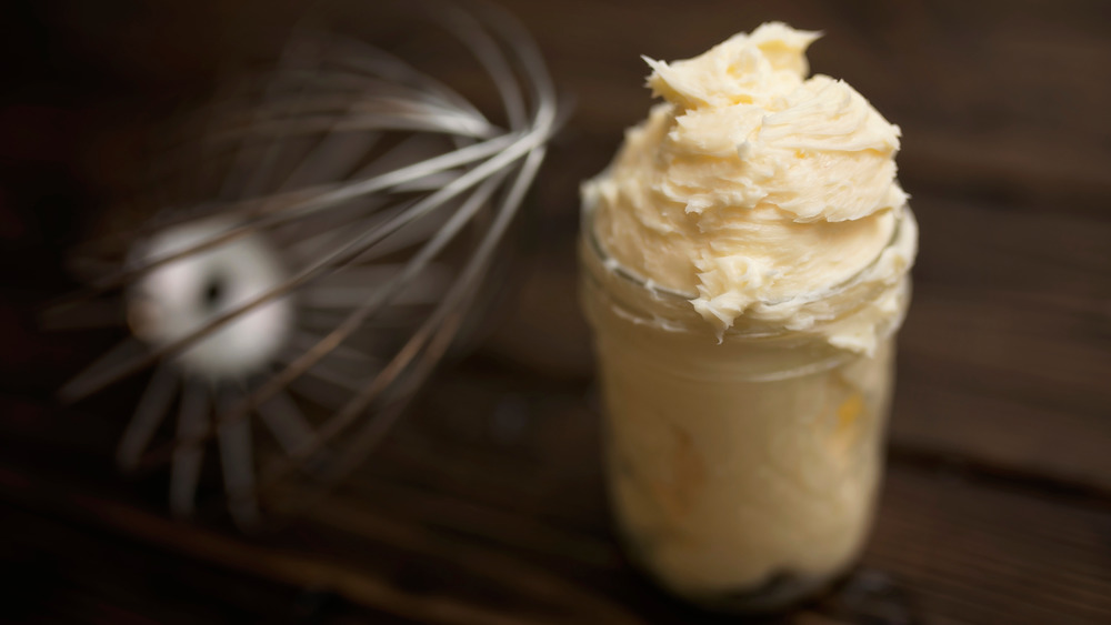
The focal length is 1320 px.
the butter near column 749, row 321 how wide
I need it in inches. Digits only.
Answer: 2.6
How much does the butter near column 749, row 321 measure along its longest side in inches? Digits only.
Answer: 4.9
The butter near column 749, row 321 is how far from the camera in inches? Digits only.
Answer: 10.7
